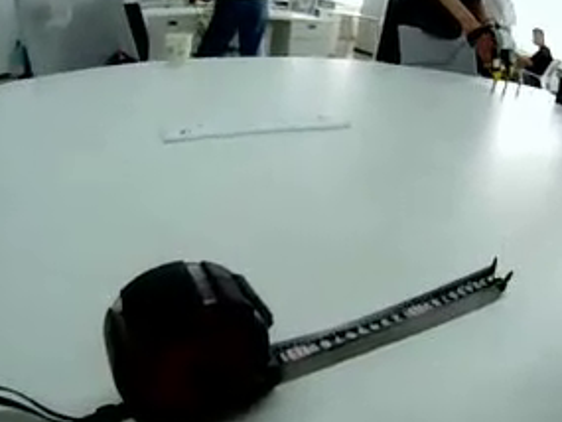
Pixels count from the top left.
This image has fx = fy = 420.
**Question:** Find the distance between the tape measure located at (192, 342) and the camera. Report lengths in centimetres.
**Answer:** About 17.9 cm.

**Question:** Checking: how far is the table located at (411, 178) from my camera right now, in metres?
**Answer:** It's about 0.539 m away.

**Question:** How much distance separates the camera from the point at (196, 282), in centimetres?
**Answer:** Its depth is about 18.9 cm.

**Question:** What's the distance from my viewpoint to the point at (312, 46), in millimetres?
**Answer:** Somewhere near 3661 mm.

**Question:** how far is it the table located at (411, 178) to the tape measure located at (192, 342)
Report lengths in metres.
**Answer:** approx 0.431 m

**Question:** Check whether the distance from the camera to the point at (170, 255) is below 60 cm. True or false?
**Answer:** true

